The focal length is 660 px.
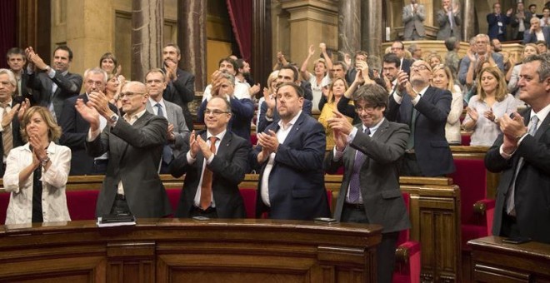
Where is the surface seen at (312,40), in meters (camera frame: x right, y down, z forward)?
(0.61, -1.67, 10.84)

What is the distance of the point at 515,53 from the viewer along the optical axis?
12.0 m

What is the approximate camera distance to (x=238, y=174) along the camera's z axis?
10.9ft

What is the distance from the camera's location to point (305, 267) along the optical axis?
2.54 meters

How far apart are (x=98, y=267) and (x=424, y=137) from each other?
240 centimetres

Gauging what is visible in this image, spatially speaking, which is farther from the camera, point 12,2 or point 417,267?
point 12,2

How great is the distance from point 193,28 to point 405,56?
247 centimetres

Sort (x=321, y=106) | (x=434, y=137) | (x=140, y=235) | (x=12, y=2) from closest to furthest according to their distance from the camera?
(x=140, y=235) < (x=434, y=137) < (x=321, y=106) < (x=12, y=2)

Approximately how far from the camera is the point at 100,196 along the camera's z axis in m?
3.39

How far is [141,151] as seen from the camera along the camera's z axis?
3367mm

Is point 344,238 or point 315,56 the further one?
point 315,56

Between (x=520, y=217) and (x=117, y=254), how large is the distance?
5.33ft

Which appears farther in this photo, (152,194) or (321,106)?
(321,106)

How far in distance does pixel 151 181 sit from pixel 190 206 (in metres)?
0.24

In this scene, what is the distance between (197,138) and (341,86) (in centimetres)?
229

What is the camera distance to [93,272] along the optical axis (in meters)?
2.59

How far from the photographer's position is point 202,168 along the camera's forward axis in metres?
3.40

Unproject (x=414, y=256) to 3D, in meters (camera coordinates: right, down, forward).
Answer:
(0.71, 0.59, 3.33)

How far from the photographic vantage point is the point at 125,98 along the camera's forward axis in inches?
135

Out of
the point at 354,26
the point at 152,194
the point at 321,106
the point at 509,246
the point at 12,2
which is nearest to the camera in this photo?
the point at 509,246

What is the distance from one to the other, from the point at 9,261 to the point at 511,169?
2.05 meters

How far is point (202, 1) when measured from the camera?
730 cm

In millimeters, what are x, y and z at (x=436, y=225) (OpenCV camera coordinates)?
(899, 472, 3666)
